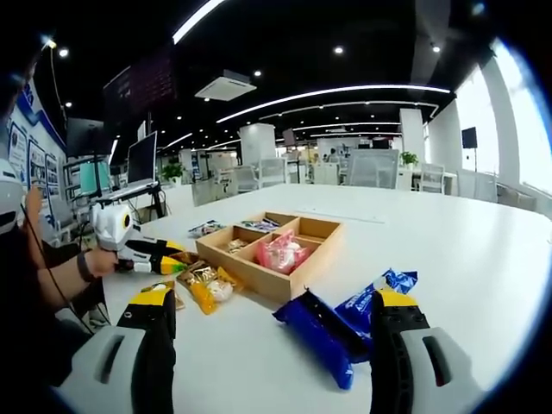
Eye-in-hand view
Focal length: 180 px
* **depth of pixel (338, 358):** 9.8 cm
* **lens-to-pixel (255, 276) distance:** 22.0 cm
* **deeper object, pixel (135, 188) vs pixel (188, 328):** Pixel (135, 188)
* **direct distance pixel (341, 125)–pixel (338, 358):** 639.6 cm
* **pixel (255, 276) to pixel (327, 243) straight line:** 12.2 cm
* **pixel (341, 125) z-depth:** 532.1 cm
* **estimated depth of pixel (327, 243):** 27.0 cm
